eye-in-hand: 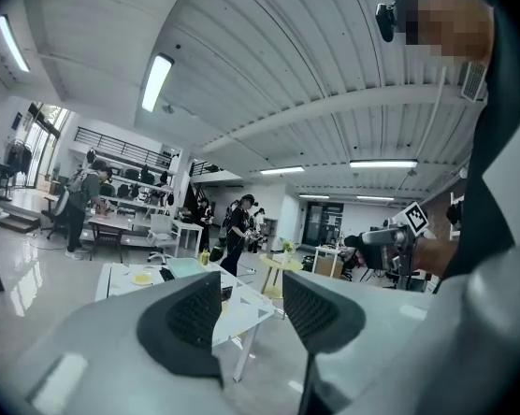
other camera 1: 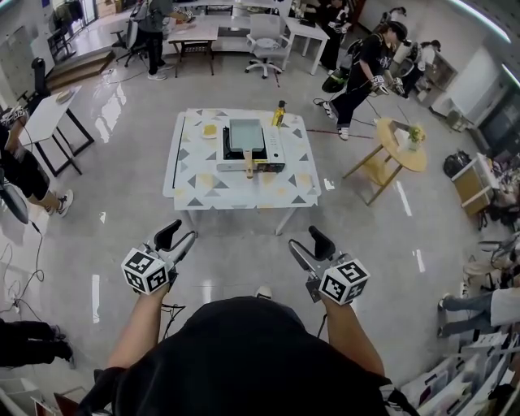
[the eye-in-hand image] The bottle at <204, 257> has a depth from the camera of three feet.
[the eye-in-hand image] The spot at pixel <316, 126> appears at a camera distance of seven feet.
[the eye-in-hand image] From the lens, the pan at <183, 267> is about two feet away.
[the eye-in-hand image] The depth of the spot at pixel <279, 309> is six feet.
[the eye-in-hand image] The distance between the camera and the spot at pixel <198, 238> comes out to ten feet.
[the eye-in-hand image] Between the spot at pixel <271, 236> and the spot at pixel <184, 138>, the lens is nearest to the spot at pixel <184, 138>.
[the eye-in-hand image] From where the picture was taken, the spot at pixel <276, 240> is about seventeen feet away.
